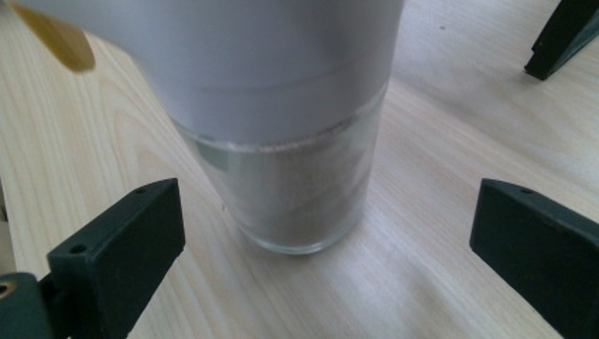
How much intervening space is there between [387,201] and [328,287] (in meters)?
0.040

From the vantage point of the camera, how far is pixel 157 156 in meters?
0.141

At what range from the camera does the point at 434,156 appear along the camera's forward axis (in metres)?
0.130

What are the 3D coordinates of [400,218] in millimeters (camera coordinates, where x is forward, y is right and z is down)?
(115, 38, 18)

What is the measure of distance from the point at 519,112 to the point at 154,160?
0.169 metres

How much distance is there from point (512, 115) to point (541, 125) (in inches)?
0.48

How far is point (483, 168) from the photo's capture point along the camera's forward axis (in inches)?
4.88

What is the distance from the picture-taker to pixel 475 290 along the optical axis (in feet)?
0.326

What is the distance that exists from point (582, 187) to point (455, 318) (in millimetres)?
75

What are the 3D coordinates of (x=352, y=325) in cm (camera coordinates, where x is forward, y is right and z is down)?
(9.7, 1.7, 5.0)

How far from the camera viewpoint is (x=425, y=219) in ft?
0.374

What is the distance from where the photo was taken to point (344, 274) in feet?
0.345

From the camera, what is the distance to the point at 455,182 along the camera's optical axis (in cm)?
12.2

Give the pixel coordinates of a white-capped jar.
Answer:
(283, 133)

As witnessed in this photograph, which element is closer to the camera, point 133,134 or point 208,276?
point 208,276

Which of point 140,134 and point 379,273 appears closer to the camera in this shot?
point 379,273

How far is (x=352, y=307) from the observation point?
0.100 metres
